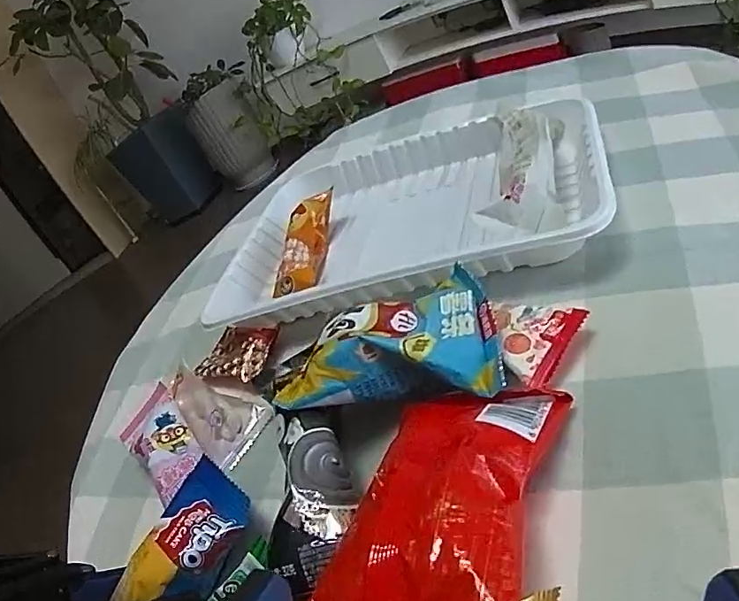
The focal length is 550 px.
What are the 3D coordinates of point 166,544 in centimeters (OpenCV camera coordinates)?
(-9.8, 10.3, 21.9)

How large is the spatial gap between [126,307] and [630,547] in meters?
2.263

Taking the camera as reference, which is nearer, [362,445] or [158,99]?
[362,445]

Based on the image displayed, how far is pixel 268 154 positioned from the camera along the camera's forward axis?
2.233 metres

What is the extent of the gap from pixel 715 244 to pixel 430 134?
24.1 cm

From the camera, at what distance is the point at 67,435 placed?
166.0 cm

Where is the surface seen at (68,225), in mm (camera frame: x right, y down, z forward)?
(-1736, -513, 2762)

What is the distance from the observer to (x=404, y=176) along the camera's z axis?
0.433 meters

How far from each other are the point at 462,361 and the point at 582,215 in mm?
112

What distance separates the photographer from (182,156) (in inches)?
89.28

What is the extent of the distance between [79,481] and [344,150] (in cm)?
39.7

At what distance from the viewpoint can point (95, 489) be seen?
1.192ft

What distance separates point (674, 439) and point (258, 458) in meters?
0.216

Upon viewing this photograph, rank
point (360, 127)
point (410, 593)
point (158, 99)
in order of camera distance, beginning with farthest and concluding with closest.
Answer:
point (158, 99), point (360, 127), point (410, 593)

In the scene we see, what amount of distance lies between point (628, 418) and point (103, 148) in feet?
9.118

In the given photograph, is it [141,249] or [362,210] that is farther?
[141,249]

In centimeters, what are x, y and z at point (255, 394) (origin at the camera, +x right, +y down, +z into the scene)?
(-6.9, 5.3, 31.8)

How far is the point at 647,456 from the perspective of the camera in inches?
6.68

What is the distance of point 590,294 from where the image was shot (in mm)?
244

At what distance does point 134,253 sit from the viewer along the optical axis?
8.591 ft

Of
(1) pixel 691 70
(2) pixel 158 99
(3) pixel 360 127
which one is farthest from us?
(2) pixel 158 99

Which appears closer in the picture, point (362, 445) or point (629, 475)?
point (629, 475)

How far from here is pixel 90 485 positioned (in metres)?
0.372
